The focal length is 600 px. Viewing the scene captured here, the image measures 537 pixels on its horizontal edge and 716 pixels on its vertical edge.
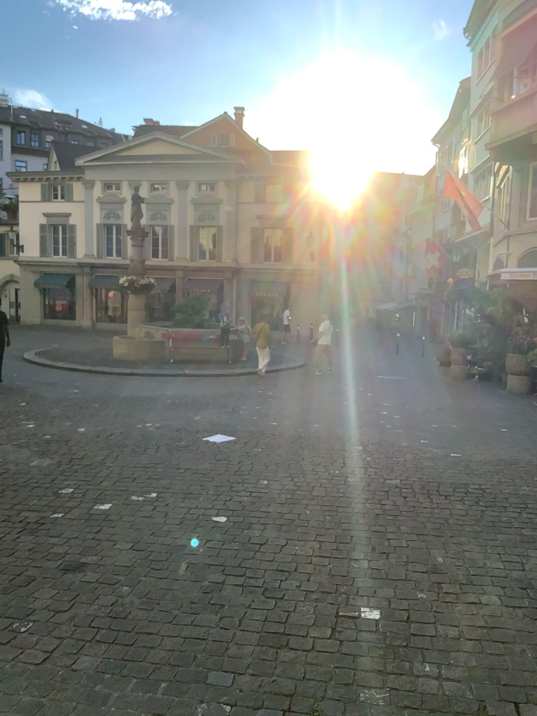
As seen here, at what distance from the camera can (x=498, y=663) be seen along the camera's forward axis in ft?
7.72

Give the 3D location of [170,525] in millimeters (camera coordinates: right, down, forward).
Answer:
(-609, 1105, 3770)

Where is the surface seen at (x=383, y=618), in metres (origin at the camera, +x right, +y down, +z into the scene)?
(0.52, 1.19, 2.67)

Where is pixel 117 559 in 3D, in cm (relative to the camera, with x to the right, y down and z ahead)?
(-82, 114, 327)

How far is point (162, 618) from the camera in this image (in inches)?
104

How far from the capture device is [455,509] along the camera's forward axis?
4129mm

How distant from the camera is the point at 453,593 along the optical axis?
9.60 ft

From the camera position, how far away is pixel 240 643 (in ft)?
8.08

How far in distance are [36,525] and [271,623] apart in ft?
6.15

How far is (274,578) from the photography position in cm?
304

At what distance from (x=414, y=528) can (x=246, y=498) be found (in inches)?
48.2

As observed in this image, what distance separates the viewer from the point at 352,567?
3188 millimetres

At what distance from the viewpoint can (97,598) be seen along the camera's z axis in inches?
111

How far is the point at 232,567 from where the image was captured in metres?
3.17
